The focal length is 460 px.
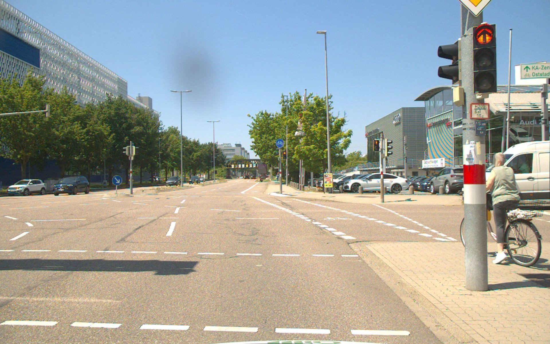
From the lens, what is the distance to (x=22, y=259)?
791 cm

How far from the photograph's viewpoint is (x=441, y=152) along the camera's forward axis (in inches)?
2289

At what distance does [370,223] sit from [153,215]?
7.29 meters

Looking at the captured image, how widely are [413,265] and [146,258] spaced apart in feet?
14.7

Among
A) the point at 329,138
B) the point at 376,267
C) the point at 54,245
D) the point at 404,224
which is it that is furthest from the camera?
the point at 329,138

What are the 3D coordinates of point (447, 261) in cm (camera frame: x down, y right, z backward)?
(147, 280, -773)

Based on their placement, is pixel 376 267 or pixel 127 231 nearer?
pixel 376 267

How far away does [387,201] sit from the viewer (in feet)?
75.7

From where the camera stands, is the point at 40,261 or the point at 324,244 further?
the point at 324,244

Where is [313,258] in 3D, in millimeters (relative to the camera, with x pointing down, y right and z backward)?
(1491, 598, -8148)

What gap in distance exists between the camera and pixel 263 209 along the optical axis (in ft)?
60.0

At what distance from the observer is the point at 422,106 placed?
248 feet

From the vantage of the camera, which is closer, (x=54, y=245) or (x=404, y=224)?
(x=54, y=245)

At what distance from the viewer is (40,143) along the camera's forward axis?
5794 cm

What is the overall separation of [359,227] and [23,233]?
855 cm

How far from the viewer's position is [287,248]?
9120 mm

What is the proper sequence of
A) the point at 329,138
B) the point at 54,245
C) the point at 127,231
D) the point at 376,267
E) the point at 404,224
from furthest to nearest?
the point at 329,138 → the point at 404,224 → the point at 127,231 → the point at 54,245 → the point at 376,267

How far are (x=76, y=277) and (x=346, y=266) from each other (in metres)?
4.06

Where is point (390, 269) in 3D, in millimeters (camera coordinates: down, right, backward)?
(1511, 1743, -7282)

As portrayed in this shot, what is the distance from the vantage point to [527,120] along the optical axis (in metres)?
41.8

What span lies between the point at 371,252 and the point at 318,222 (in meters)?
4.85

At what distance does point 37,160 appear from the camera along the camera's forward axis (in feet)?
203

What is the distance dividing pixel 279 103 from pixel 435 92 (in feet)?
69.5
